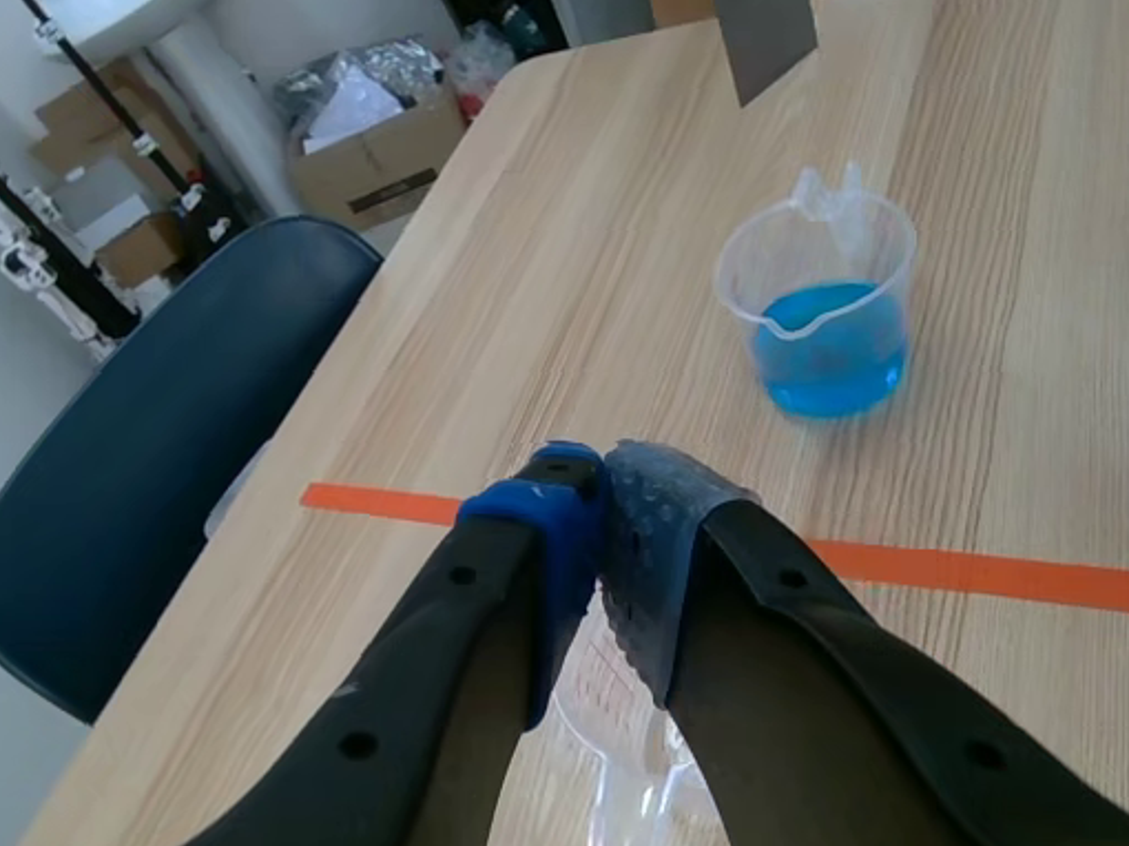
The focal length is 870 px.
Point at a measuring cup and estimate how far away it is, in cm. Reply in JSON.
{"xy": [813, 273], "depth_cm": 46.9}
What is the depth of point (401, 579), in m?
0.523
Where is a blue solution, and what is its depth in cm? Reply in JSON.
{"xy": [844, 368], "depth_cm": 42.0}
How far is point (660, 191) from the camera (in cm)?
64.9
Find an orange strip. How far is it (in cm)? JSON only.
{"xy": [922, 568], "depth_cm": 39.6}
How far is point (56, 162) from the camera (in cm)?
230.5
